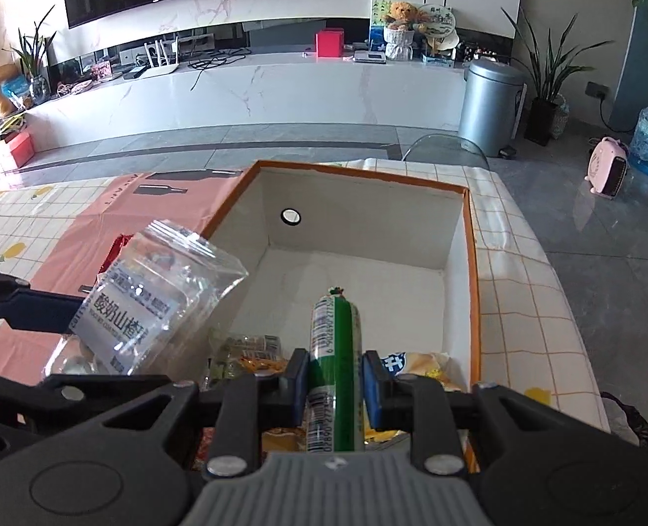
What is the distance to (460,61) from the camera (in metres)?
1.492

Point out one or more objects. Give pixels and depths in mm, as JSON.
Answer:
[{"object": "pink heater", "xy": [608, 173], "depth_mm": 1182}, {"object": "grey bin", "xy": [490, 107], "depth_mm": 1318}, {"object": "box", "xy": [470, 284], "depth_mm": 254}, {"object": "tiled tabletop", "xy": [530, 304], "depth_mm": 368}, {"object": "green sausage stick", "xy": [334, 362], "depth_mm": 124}]

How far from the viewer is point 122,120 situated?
1.645 metres

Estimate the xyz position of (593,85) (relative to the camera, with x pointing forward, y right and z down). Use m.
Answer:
(1.534, 1.541, -1.043)

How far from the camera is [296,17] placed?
1514mm

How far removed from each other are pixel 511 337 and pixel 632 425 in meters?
0.374

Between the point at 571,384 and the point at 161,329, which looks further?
the point at 571,384

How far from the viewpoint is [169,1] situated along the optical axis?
4.638 feet

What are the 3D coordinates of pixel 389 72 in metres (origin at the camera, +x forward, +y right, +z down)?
(1.465, 0.281, -0.843)

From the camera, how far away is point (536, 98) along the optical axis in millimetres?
1503

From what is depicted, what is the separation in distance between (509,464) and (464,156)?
1593 millimetres

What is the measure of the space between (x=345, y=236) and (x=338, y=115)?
1.385m

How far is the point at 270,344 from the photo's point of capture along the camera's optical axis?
1.029 feet

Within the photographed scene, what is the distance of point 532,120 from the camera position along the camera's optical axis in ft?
5.133

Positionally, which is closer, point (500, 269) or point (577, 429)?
point (577, 429)

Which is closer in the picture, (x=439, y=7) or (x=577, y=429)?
(x=577, y=429)

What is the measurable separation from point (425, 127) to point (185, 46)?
1.292 metres

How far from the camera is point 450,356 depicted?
278 mm
